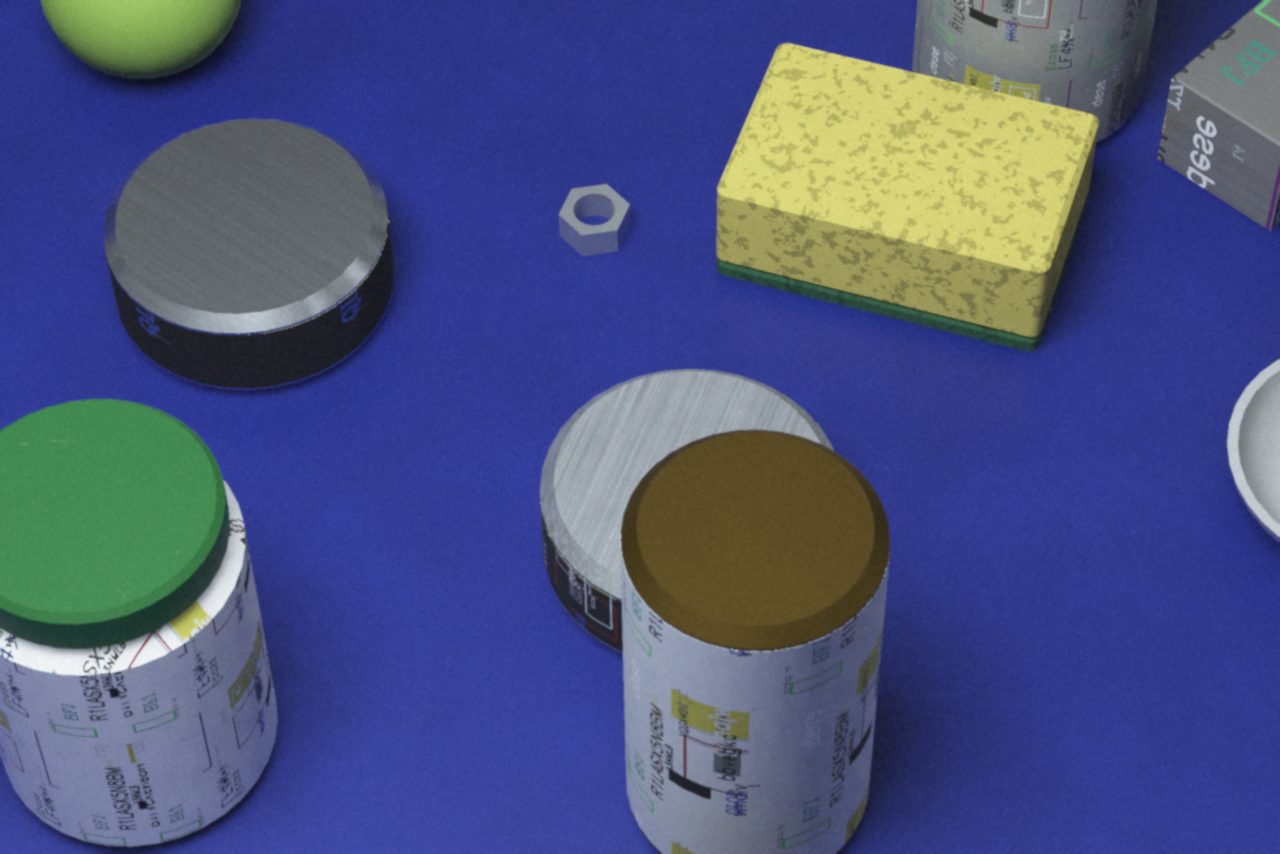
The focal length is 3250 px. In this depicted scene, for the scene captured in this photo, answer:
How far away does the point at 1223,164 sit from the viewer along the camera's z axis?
100.5 centimetres

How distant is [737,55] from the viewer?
3.467ft

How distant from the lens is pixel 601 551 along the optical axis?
2.935 ft

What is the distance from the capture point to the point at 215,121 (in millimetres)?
1041

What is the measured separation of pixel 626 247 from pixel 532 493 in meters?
0.10

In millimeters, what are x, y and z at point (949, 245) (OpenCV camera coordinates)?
(91, -53, 956)

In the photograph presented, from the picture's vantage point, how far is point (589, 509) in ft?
2.96

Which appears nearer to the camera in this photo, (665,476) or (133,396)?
(665,476)

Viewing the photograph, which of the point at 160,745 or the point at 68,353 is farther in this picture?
the point at 68,353

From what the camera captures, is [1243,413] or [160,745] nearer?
[160,745]

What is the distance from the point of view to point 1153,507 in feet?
3.10

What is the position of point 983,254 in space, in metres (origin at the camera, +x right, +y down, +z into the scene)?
(0.101, -0.051, 0.953)

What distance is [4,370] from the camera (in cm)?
98.0

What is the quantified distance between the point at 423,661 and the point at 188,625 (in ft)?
0.38

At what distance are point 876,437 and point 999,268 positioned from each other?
0.06 m

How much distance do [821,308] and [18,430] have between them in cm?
27.2

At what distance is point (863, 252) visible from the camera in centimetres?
96.9
